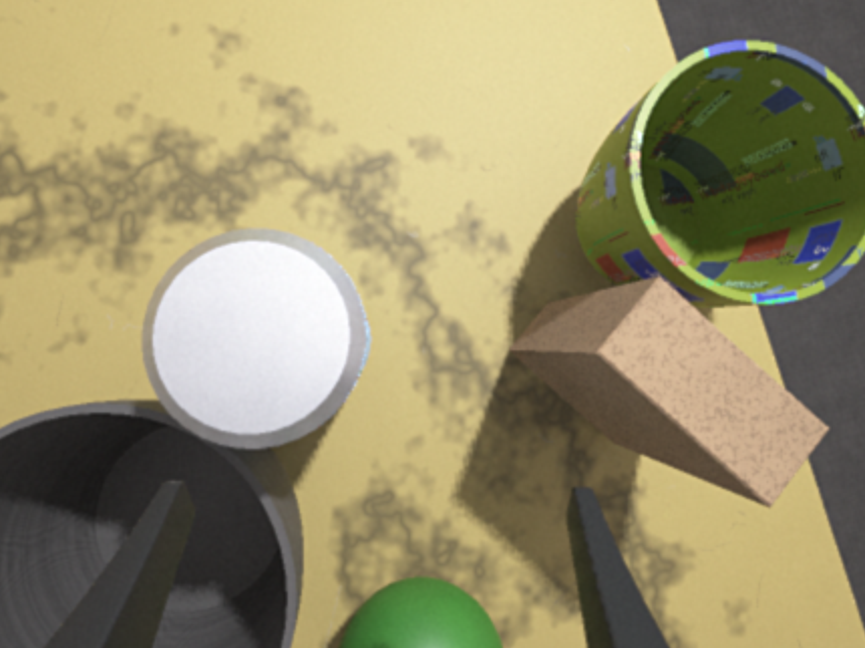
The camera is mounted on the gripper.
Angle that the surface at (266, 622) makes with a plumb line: 10 deg
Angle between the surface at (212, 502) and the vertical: 90 deg
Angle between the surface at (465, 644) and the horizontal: 49 deg
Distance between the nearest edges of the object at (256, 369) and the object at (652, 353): 6.4 cm
